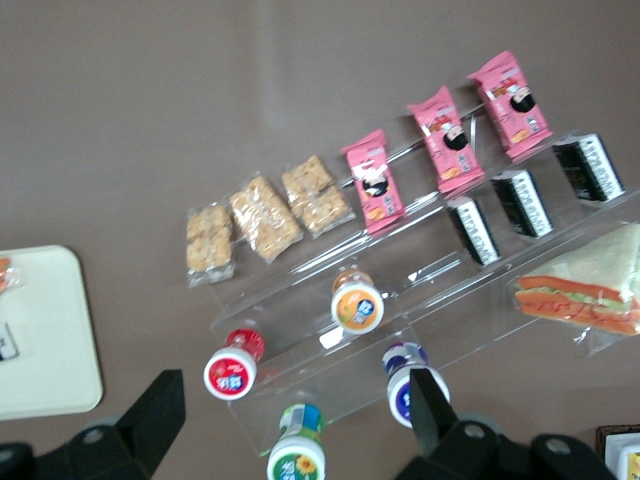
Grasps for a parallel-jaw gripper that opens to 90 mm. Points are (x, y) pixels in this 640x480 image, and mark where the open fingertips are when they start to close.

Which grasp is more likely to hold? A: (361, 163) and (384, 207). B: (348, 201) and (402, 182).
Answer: B

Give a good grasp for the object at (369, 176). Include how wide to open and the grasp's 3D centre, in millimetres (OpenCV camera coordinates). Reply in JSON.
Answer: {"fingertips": [[349, 193], [396, 177]], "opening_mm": 68, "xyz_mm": [66, -75, 524]}

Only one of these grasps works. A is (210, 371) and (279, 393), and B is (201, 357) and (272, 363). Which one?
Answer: B

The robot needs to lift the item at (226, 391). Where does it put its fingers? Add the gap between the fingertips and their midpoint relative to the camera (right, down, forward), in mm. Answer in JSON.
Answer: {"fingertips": [[208, 347], [263, 380]], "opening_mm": 75, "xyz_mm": [-103, 145, 450]}

